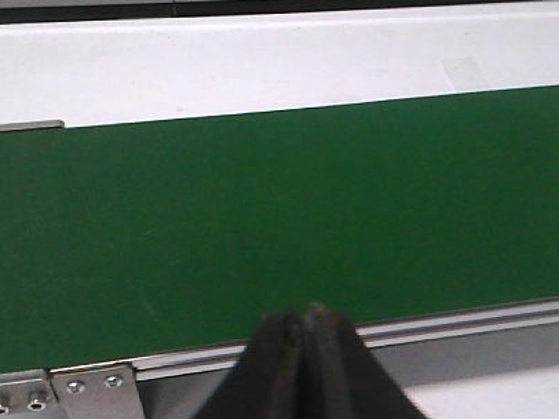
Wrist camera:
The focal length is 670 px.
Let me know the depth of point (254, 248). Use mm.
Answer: roughly 332 mm
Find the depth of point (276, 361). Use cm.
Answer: roughly 9.7 cm
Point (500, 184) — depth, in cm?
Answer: roughly 36.5 cm
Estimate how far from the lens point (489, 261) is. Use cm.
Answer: roughly 33.0 cm
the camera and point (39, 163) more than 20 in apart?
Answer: no
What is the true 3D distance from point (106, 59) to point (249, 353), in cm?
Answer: roughly 47.4 cm
